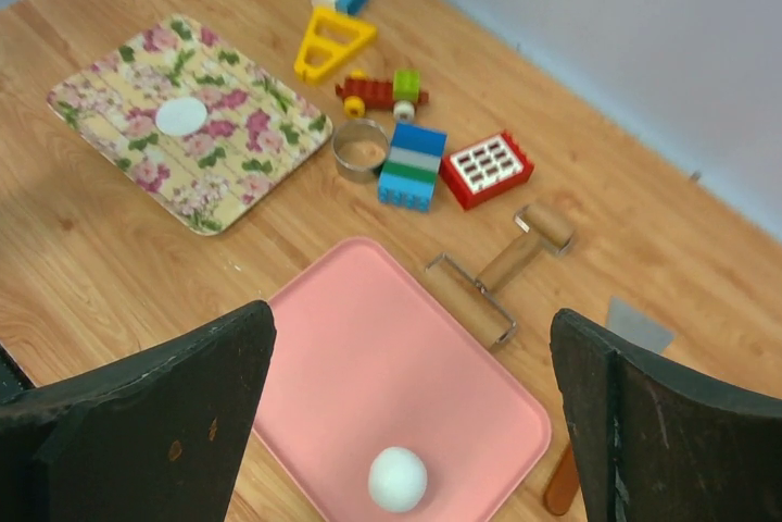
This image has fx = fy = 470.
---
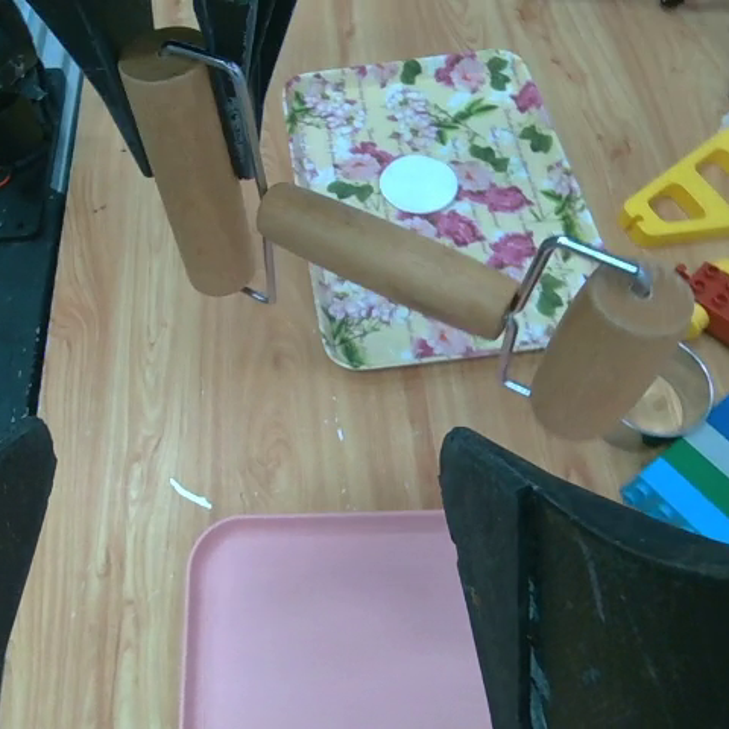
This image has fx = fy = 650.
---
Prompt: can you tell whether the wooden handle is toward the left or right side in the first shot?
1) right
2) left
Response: 1) right

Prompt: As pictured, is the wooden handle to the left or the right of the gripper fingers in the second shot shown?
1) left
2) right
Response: 1) left

